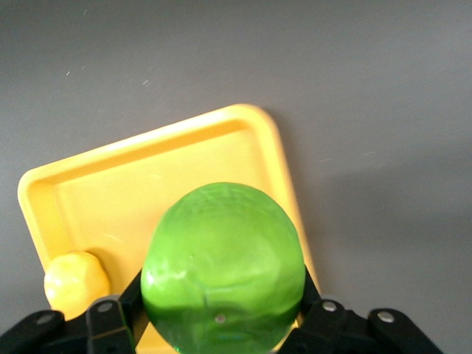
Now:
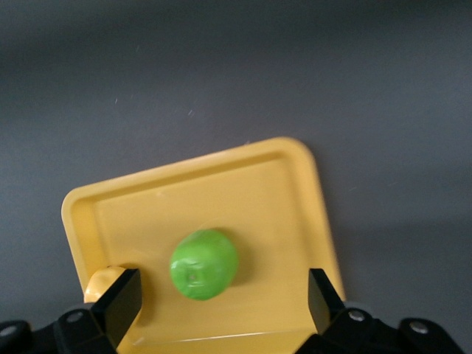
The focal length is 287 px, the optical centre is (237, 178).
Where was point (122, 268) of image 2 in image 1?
[87, 253]
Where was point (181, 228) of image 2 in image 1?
[144, 209]
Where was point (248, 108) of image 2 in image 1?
[207, 75]
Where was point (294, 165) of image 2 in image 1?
[257, 136]
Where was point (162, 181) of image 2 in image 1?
[119, 158]
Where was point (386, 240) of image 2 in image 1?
[363, 217]
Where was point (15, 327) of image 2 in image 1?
on the gripper
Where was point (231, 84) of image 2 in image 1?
[187, 48]
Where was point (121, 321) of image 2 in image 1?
on the gripper
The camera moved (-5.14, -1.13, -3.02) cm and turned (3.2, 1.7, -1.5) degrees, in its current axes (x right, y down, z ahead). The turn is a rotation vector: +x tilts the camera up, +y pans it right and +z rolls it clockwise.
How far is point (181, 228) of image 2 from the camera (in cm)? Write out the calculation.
In image 1: (144, 209)
Lens distortion: small
With the camera's turn undone = (144, 209) rotated by (-3.2, -1.7, 1.5) degrees = (133, 223)
Shift in x = 133 - 181 = -48 px
Pixels from centre = 133 - 237 = -104 px
Depth = (focal length × move right - pixels from centre × move ahead) / shift = (287 × (-5.14) - (-104) × (-3.02)) / (-48) = (-1475.18 - 314.08) / (-48) = -1789.26 / (-48) = 37.3 cm
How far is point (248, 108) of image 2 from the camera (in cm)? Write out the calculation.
In image 1: (207, 75)
Lens distortion: small
With the camera's turn undone = (207, 75) rotated by (-3.2, -1.7, 1.5) degrees = (201, 92)
Shift in x = 201 - 248 = -47 px
Pixels from centre = 201 - 237 = -36 px
Depth = (focal length × move right - pixels from centre × move ahead) / shift = (287 × (-5.14) - (-36) × (-3.02)) / (-47) = (-1475.18 - 108.72) / (-47) = -1583.9 / (-47) = 33.7 cm
